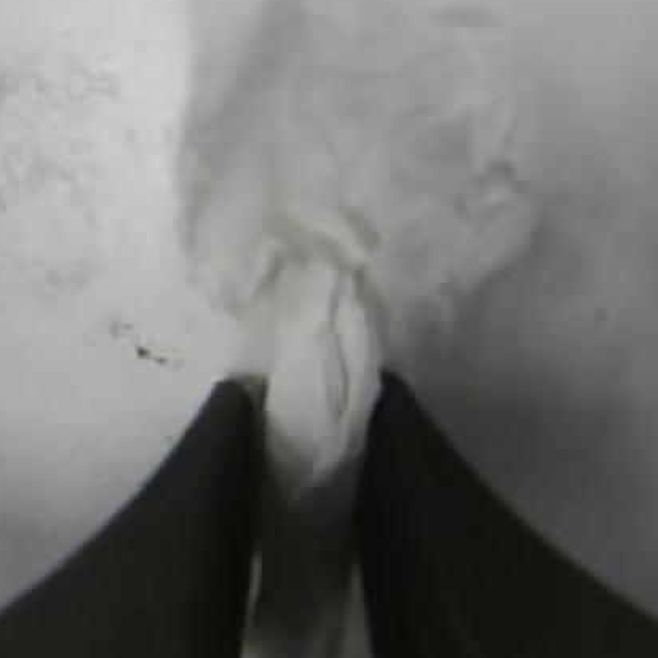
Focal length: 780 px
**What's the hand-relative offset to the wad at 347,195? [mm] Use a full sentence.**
Relative to the gripper's fingertips, the wad at 347,195 is positioned 5 millimeters right, 41 millimeters up and 3 millimeters back.

